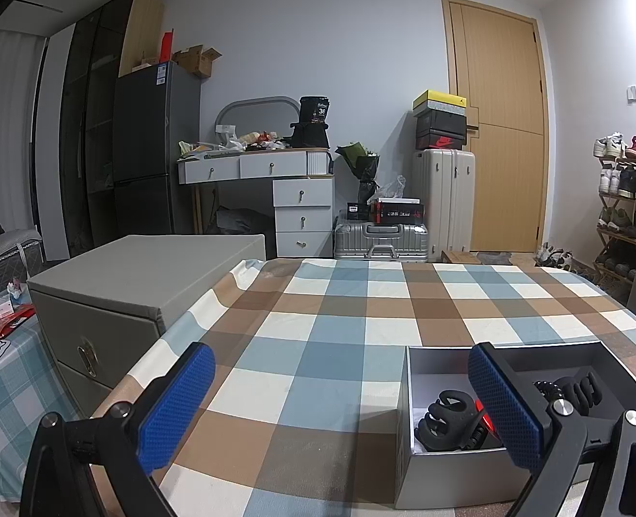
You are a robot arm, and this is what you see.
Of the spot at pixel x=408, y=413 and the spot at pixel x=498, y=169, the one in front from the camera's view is the spot at pixel x=408, y=413.
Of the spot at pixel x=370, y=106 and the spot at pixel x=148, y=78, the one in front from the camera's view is the spot at pixel x=148, y=78.
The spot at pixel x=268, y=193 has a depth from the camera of 204 cm.
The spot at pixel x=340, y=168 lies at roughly 195 cm from the camera.
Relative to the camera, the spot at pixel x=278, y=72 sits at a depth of 184 cm.
